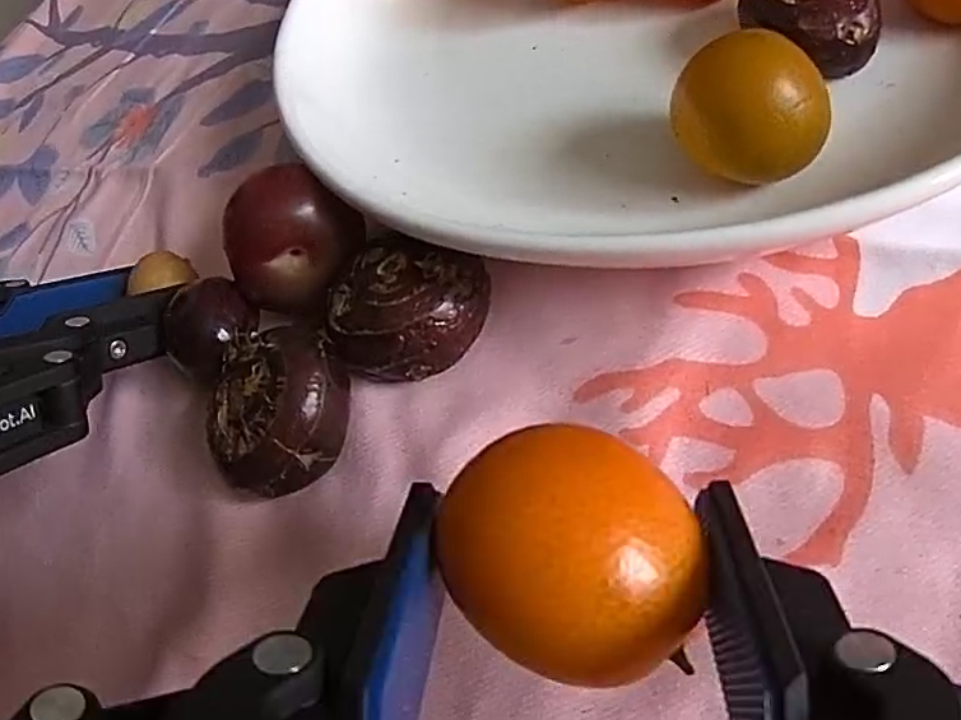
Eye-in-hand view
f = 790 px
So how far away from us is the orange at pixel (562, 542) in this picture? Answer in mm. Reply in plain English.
Measured from the camera, the orange at pixel (562, 542) is 98 millimetres away.
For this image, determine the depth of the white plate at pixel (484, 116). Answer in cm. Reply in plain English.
In this image, the depth of the white plate at pixel (484, 116) is roughly 22.5 centimetres.
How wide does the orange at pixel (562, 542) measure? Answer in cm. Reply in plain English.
Width-wise, the orange at pixel (562, 542) comes in at 3.9 centimetres.
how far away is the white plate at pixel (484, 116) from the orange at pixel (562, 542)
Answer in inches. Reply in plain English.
Straight-line distance, the orange at pixel (562, 542) to the white plate at pixel (484, 116): 6.1 inches.
